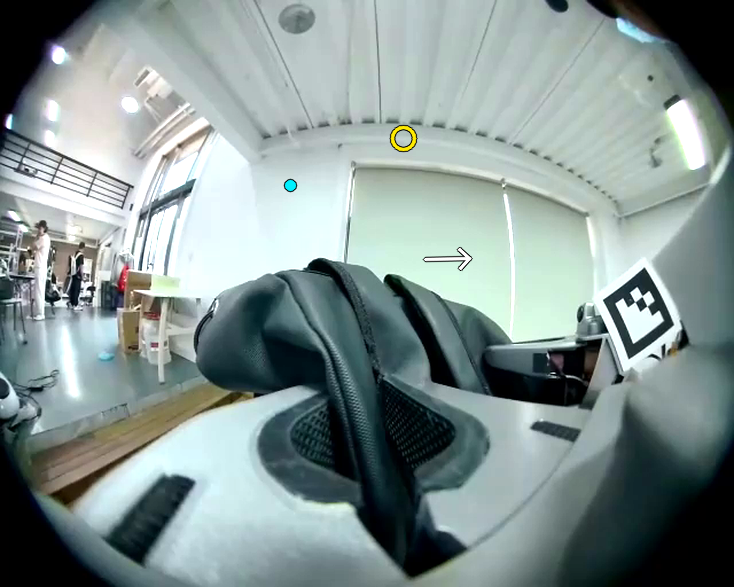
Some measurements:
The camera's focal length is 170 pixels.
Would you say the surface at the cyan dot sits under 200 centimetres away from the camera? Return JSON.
{"value": true}
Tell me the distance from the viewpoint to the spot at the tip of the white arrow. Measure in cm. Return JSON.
{"value_cm": 153}
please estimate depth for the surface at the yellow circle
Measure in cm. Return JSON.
{"value_cm": 134}
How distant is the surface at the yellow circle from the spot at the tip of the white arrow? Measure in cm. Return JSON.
{"value_cm": 136}
